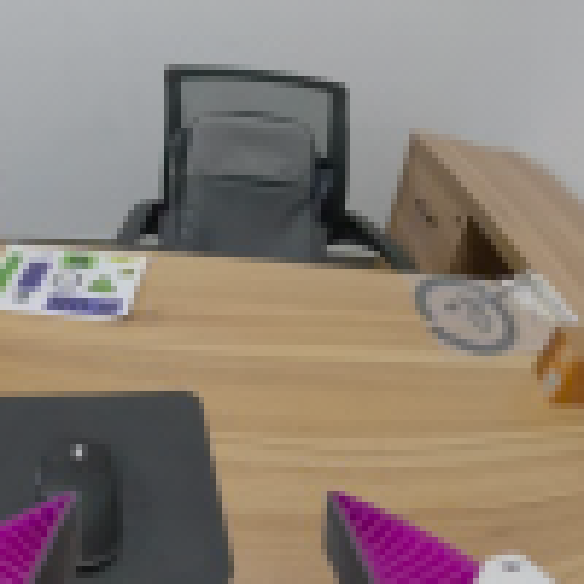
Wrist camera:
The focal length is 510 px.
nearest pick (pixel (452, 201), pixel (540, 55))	pixel (452, 201)
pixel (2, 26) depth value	1355 mm
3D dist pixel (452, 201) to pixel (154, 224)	698 mm
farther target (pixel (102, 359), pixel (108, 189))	pixel (108, 189)
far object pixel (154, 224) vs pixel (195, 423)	pixel (154, 224)
